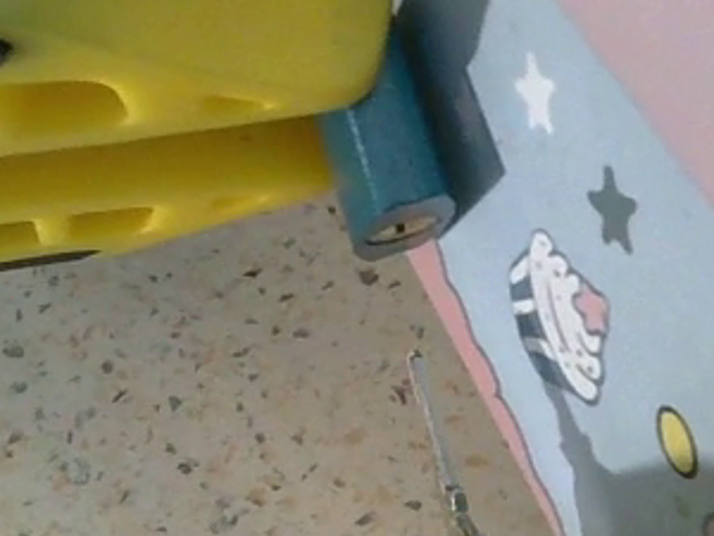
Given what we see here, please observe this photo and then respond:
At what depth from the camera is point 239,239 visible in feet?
0.615

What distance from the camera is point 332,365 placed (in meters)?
0.170

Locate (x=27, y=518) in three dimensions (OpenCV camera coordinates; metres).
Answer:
(-0.057, 0.044, 0.172)

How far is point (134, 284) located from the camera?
7.45 inches

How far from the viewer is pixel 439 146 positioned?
0.342ft

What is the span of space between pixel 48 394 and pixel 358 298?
61 mm

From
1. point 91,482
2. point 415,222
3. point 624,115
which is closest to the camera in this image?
point 624,115

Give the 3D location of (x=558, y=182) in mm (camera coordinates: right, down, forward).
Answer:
(18, -8, 83)

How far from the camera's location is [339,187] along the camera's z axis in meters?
0.100

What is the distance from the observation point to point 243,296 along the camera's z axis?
0.595 ft

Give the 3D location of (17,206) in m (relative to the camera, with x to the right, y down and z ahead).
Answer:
(-0.035, -0.007, 0.103)

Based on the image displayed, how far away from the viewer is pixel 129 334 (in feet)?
0.604

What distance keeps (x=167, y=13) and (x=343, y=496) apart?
102 mm

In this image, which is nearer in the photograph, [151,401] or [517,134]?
[517,134]

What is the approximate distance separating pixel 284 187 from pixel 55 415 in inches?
3.62

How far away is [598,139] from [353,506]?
0.099m

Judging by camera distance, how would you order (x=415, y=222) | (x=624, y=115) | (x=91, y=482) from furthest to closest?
1. (x=91, y=482)
2. (x=415, y=222)
3. (x=624, y=115)

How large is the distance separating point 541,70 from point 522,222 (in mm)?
18

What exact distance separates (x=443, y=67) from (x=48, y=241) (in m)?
0.050

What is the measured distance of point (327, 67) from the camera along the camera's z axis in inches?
3.46

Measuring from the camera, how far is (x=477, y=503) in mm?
152

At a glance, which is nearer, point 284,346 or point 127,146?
point 127,146

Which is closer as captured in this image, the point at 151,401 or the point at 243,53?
the point at 243,53
